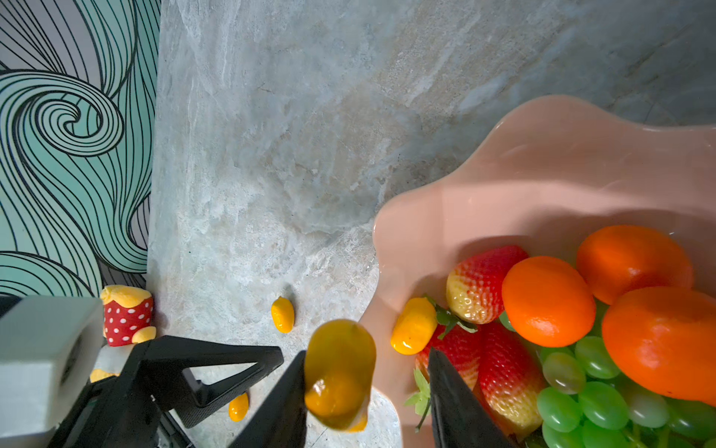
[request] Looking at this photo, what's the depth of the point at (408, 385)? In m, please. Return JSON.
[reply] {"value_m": 0.184}
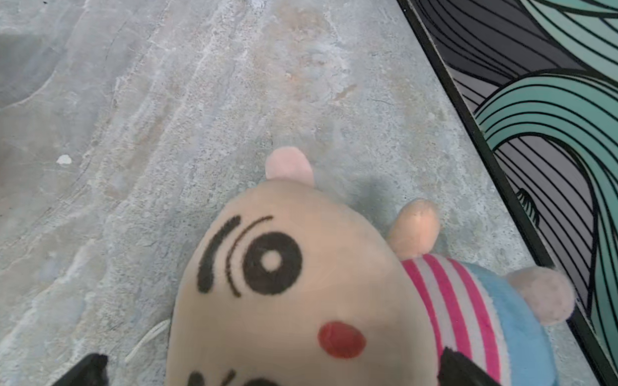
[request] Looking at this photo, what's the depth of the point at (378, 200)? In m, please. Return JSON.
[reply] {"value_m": 0.263}
